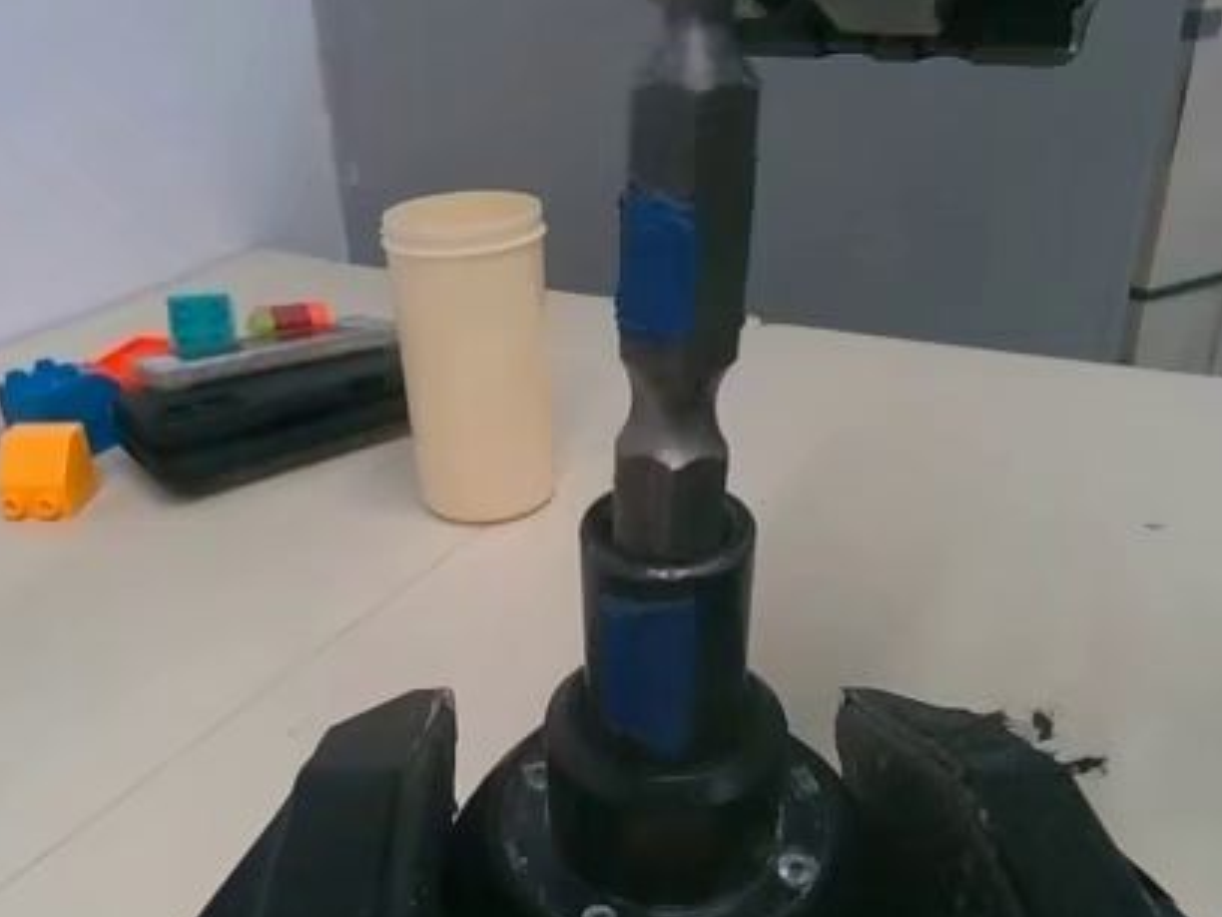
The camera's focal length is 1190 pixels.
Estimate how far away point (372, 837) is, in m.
0.071
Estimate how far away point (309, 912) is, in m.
0.066
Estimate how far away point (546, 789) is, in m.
0.085
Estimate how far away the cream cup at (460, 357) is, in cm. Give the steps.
Actual size ≈ 5.5 cm
Opposite edges: (403, 361), (550, 353)
Apparent size = √((550 − 403)² + (361 − 353)²) = 147 px
Distance from the camera = focal length × actual size ÷ apparent size = 1190 × 5.5 ÷ 147 = 44.5 cm
